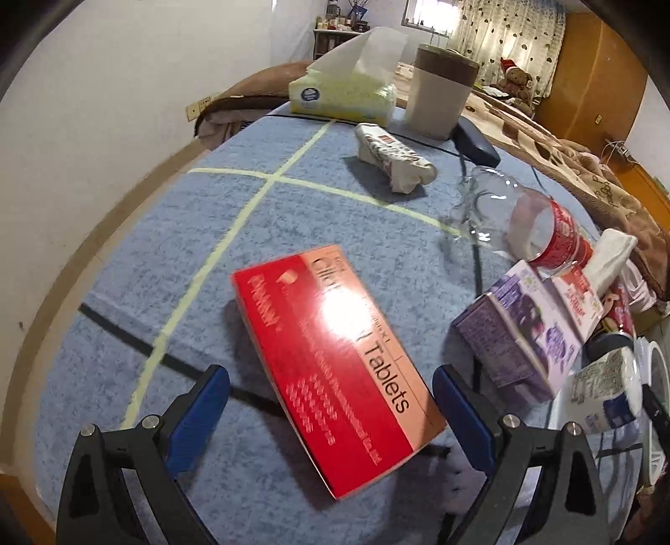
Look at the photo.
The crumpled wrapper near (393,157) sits 17.0 cm from the camera.
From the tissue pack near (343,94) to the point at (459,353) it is 30.6 cm.
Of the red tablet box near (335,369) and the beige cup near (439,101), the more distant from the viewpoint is the beige cup.
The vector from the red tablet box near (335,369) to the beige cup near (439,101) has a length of 33.7 cm.
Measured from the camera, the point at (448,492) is 8.7 cm away.
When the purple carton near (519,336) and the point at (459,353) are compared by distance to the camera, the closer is the purple carton near (519,336).
